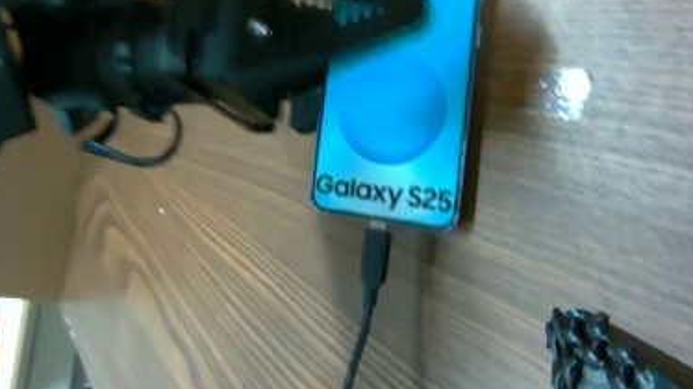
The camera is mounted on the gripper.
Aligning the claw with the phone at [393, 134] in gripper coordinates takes 0.06 m to the right and 0.05 m down.
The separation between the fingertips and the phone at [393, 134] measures 0.19 m.
